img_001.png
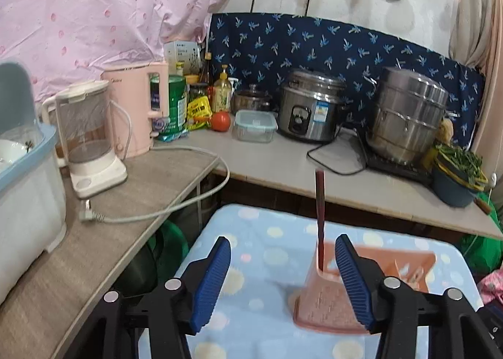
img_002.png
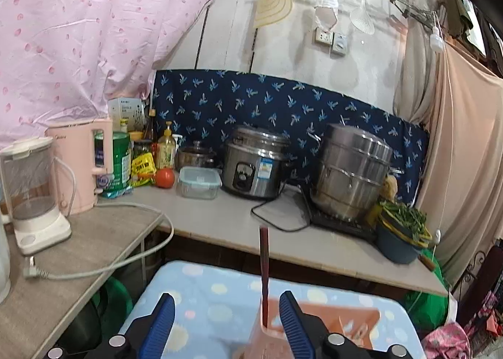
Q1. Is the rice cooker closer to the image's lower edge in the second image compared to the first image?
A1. yes

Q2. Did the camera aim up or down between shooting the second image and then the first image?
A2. down

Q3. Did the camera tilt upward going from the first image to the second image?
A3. yes

